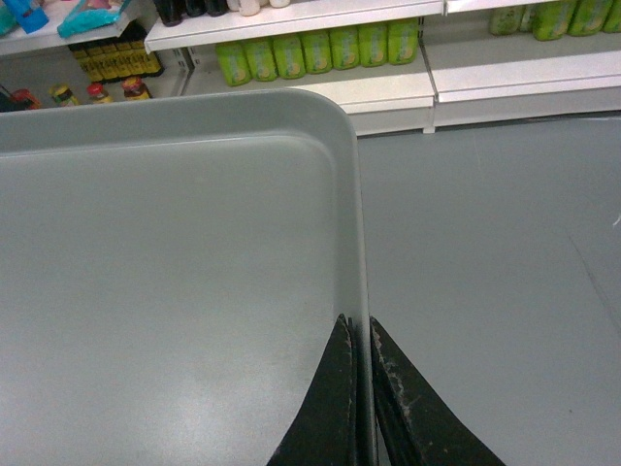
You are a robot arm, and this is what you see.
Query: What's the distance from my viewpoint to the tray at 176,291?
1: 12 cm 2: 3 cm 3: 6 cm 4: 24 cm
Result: 1
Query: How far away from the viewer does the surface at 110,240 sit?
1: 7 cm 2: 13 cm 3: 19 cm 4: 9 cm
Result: 2
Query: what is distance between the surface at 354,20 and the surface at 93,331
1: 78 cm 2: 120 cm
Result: 2
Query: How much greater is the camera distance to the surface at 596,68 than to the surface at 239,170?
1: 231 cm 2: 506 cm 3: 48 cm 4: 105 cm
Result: 4
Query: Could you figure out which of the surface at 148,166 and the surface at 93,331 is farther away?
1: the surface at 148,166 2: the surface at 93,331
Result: 1
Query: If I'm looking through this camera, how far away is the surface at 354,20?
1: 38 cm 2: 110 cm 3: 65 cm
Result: 2
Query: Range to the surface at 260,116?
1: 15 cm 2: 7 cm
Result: 1
